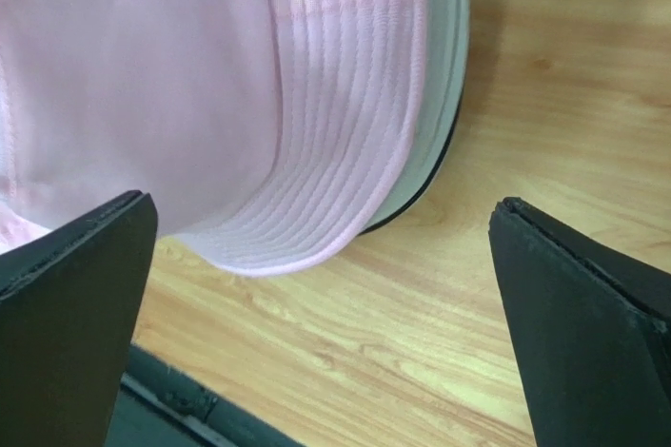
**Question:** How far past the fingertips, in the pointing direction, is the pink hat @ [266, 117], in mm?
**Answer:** 79

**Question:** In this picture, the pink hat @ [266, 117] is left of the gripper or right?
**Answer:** left

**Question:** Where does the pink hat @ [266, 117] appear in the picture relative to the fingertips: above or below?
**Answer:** above

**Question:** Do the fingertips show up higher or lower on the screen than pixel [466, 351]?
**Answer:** higher

